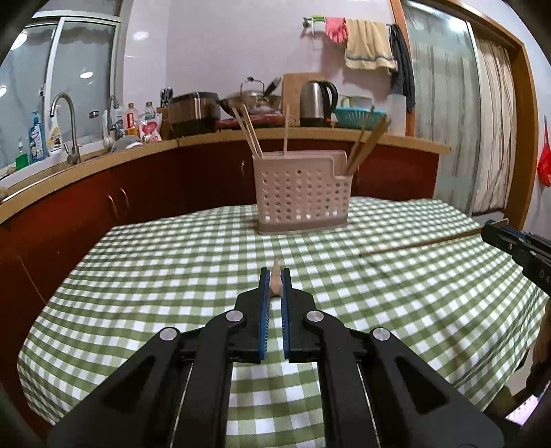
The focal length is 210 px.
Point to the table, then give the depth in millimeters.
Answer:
(172, 276), 288 millimeters

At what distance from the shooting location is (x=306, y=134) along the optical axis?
68.2 cm

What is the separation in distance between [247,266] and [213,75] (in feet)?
4.598

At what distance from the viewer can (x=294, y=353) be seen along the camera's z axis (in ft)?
0.207

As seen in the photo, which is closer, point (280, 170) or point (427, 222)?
point (280, 170)

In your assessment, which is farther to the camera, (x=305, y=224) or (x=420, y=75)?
(x=420, y=75)

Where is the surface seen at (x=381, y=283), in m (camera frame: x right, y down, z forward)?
(0.146, 0.083, 0.259)

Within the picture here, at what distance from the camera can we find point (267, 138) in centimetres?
72.3

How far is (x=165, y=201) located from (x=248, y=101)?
567 millimetres

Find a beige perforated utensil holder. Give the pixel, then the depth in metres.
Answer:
(300,195), 0.369 metres

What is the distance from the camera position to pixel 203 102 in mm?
883

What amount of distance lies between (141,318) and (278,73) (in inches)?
53.34

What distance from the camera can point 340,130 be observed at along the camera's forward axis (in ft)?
2.120

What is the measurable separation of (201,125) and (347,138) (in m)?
0.689

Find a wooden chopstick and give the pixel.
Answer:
(276, 278)

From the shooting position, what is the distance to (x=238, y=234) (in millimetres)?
404

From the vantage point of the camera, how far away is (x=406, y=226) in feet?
1.322

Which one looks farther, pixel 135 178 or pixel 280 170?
pixel 135 178

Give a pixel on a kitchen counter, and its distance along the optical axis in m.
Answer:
[207,136], 0.776 m

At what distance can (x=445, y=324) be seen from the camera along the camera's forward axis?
0.173m

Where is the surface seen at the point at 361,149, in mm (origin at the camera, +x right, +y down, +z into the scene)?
(151, -130, 337)
